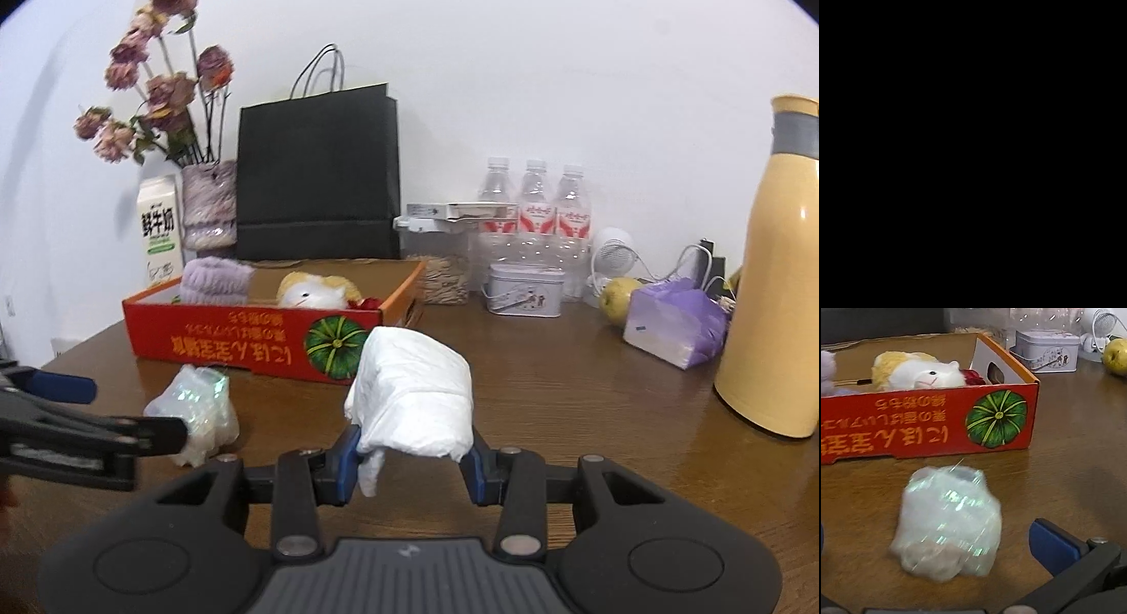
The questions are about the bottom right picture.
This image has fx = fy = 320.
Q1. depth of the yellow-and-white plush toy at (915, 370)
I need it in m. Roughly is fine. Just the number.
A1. 0.33

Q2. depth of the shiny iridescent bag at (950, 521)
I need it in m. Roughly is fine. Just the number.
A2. 0.17

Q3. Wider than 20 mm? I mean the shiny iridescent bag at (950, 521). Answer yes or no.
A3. Yes

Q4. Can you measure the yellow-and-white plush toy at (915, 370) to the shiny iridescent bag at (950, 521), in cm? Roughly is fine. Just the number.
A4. 20

